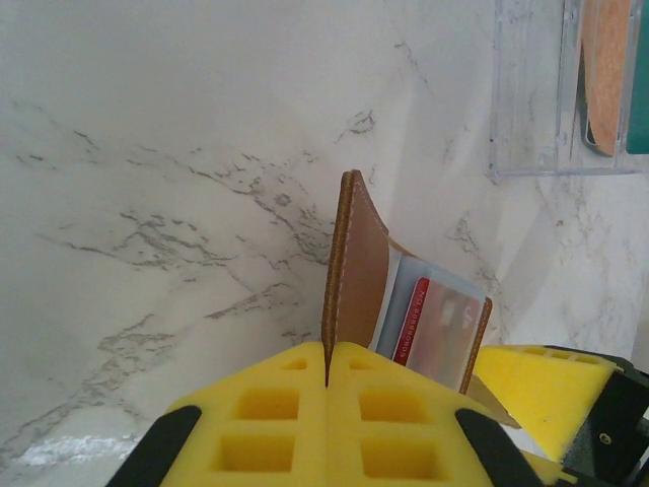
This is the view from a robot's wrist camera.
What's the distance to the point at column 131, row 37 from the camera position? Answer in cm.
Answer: 9.0 cm
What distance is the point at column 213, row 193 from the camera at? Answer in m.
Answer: 0.108 m
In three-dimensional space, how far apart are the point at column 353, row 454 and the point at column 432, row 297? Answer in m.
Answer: 0.109 m
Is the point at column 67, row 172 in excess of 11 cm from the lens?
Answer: No
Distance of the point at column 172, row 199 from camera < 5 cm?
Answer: No
